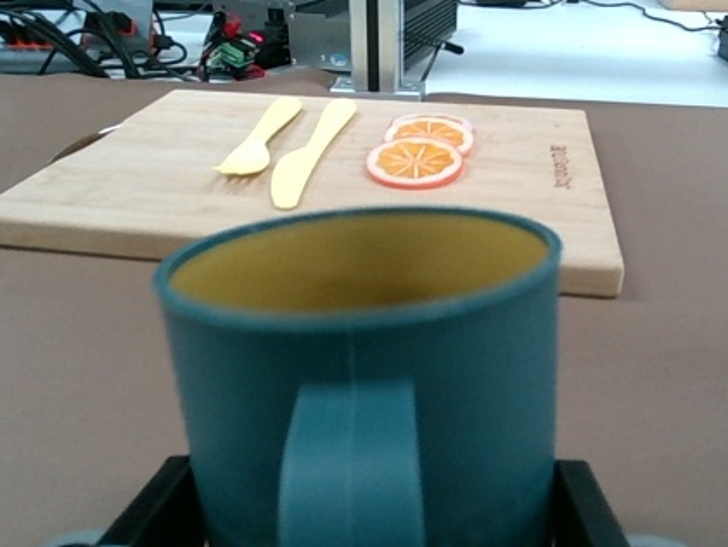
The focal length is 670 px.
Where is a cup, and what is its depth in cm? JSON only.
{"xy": [364, 348], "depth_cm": 10.5}
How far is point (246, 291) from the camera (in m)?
0.153
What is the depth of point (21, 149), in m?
0.471
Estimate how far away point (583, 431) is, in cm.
23.4
